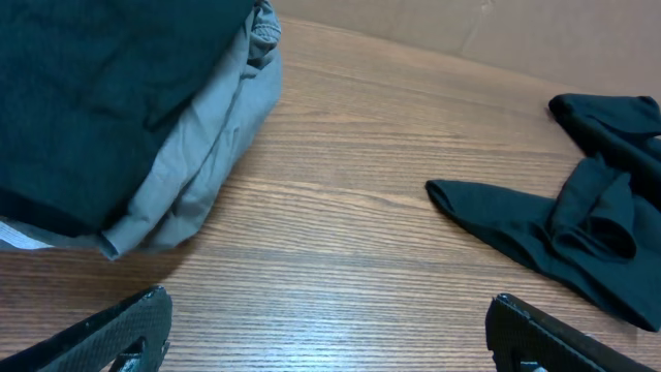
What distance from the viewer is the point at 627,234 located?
1.093 feet

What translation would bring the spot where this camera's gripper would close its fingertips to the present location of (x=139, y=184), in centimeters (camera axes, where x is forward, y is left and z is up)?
(6.3, 9.0, 3.5)

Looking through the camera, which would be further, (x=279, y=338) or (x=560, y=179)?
(x=560, y=179)

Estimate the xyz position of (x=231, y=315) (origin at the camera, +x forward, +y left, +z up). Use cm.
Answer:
(21.3, 6.3, -8.2)

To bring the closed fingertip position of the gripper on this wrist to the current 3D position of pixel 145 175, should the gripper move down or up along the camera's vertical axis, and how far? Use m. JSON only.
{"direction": "up", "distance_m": 0.039}

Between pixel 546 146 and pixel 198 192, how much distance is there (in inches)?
19.47

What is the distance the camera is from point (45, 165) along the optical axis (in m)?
0.12

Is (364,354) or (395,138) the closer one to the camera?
(364,354)

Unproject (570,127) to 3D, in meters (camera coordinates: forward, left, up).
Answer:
(0.534, -0.384, 0.095)

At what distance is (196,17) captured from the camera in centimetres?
17.3

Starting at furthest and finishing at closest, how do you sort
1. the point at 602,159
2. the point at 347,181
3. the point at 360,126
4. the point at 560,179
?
the point at 602,159 → the point at 560,179 → the point at 360,126 → the point at 347,181

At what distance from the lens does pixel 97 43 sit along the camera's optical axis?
14.1cm

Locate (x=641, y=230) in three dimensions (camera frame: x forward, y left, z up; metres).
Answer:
(0.380, -0.355, -0.050)

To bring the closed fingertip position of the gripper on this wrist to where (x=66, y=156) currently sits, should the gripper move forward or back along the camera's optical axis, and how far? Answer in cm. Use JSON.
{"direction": "forward", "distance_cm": 3.3}

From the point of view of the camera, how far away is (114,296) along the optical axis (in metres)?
0.20

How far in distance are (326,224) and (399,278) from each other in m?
0.07

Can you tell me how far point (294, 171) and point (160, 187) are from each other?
158mm

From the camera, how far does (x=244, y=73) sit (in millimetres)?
228

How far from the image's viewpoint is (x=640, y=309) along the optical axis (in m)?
0.29

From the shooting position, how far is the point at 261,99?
0.23 meters

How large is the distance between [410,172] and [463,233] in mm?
83

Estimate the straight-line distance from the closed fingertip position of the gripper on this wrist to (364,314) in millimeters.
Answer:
156

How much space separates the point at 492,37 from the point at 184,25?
0.61 metres

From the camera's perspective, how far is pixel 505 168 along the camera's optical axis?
0.41 m

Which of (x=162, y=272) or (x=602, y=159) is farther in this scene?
(x=602, y=159)

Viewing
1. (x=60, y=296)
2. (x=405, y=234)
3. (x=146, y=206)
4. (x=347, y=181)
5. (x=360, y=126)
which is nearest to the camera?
(x=146, y=206)

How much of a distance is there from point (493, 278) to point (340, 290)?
143 mm
